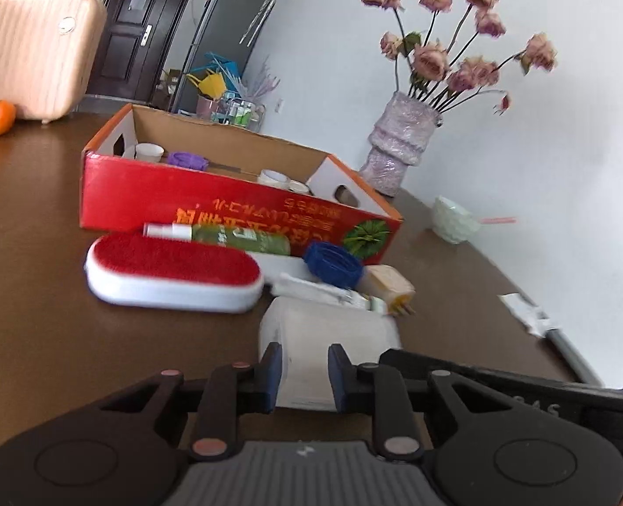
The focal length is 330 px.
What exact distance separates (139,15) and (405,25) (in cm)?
407.5

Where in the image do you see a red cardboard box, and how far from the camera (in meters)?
[221,202], 0.274 meters

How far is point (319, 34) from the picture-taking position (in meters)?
1.605

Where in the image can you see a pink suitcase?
(28,48)

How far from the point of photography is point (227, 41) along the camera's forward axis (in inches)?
97.97

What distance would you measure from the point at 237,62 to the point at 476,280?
2.974 metres

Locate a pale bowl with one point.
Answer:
(454, 220)

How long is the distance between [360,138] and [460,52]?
54.1 centimetres

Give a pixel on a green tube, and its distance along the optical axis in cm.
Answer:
(239,237), 27.3 cm

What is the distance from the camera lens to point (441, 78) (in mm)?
506

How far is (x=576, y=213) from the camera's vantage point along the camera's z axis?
1.718 ft

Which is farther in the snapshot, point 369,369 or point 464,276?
point 464,276

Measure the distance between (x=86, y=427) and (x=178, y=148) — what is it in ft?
1.482

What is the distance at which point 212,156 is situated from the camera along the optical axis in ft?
1.518

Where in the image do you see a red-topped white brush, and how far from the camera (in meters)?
(173,270), 0.206 meters

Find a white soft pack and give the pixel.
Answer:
(329, 334)

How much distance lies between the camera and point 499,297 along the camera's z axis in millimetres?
522

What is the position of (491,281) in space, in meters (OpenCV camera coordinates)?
(0.355, 0.053, 0.577)

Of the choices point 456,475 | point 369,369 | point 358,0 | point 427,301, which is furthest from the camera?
point 358,0

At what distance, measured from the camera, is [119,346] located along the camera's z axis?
0.169m

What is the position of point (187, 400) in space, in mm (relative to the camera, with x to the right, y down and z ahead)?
(-37, 43, 85)

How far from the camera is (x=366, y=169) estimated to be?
76.7cm
